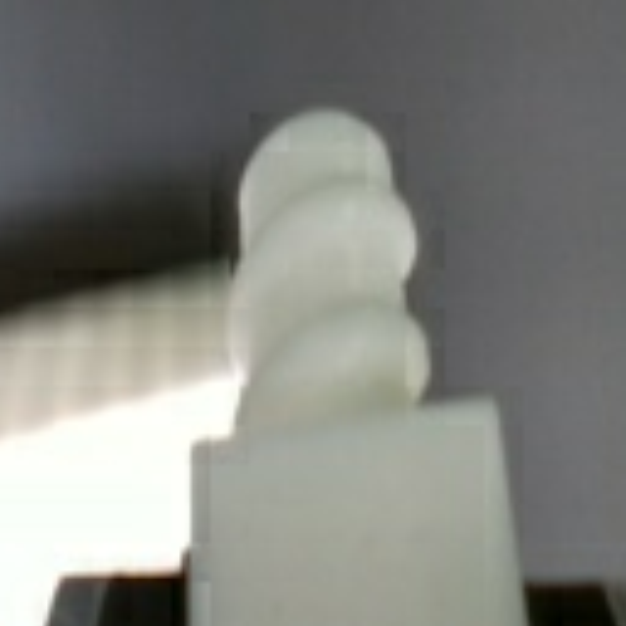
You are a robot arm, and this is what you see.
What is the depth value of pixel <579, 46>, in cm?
18.7

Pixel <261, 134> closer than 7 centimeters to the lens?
No.

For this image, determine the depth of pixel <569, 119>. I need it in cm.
19.2

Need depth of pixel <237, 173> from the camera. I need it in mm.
180

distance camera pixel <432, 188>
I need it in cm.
19.0

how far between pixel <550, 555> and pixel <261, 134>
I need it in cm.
11.8

